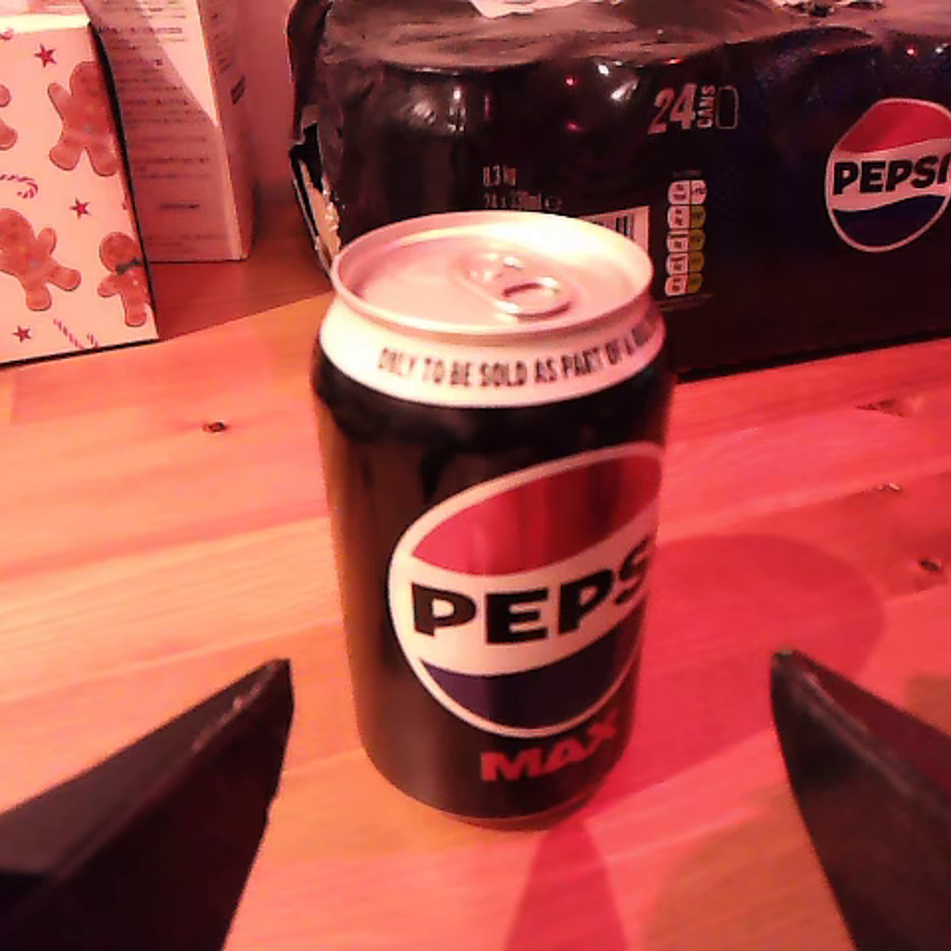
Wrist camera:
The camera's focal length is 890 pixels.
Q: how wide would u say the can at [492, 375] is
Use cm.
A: Approximately 5.9 cm.
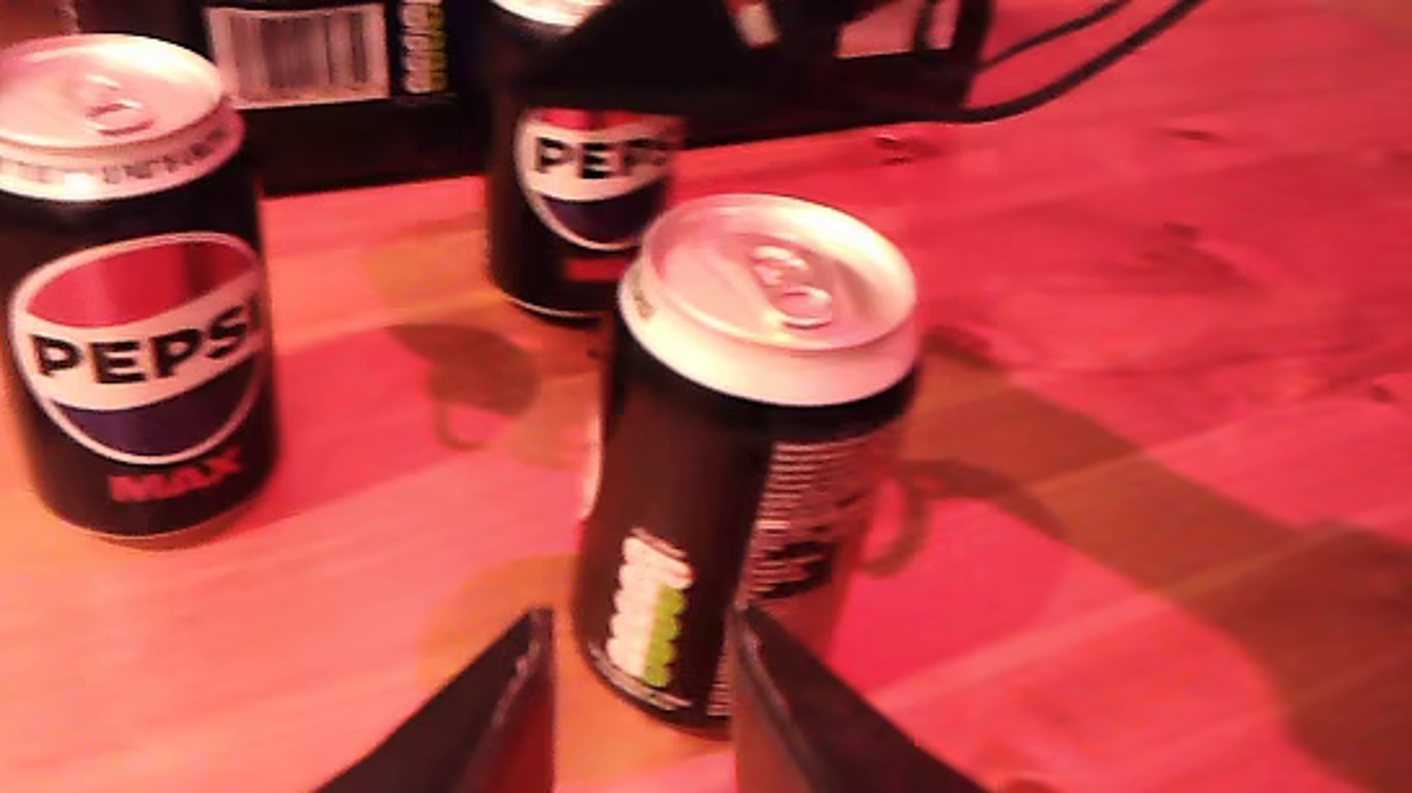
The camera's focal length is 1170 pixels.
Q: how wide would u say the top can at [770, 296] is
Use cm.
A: Approximately 5.7 cm.
